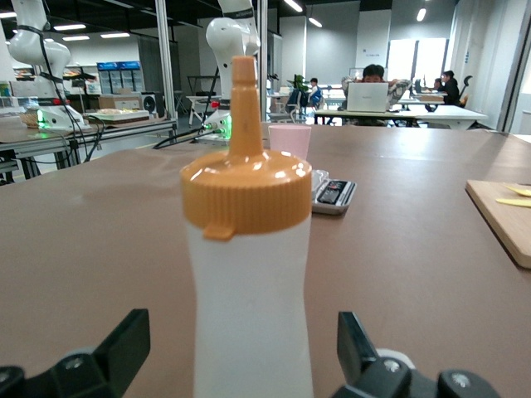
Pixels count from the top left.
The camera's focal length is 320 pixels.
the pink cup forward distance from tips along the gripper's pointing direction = 395 mm
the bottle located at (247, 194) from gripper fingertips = 80 mm
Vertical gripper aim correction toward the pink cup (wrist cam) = up
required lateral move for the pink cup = right
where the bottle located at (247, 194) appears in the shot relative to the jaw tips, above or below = above
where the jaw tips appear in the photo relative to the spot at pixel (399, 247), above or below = below
